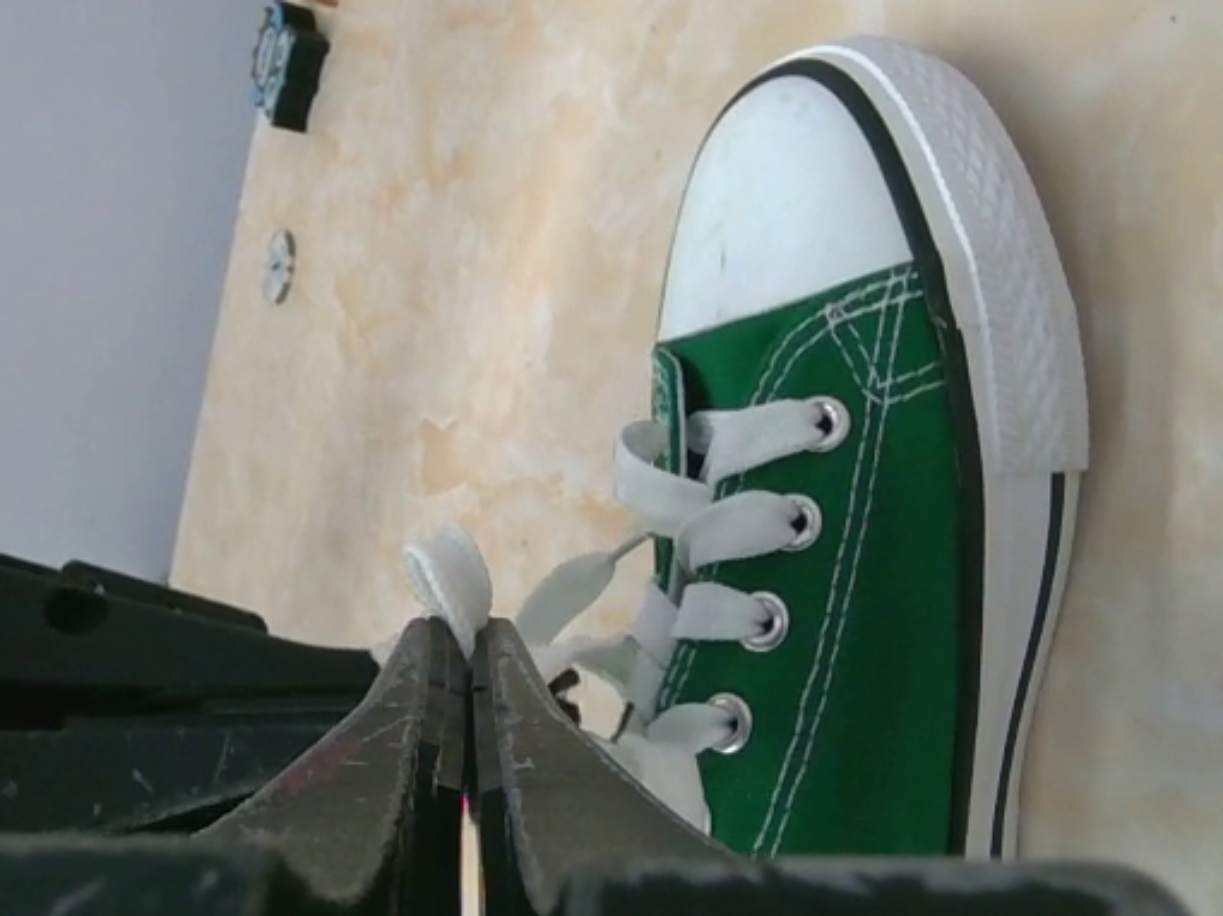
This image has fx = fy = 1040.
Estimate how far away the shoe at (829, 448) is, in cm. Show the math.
Physical size ≈ 7.5 cm
Edge pixels: (654, 416), (1075, 494)
Apparent size = sqrt((1075 - 654)^2 + (494 - 416)^2) = 428 px
Distance from the camera = focal length * physical size / apparent size = 1040 * 7.5 / 428 = 18.2 cm
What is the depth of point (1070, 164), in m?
0.186
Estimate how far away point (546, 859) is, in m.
0.068
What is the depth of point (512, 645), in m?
0.128
